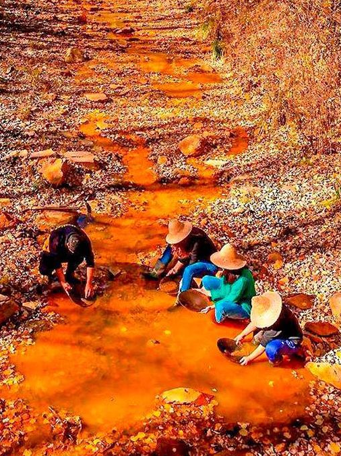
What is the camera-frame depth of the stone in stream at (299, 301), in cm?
519.5
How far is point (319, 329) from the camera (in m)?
4.816
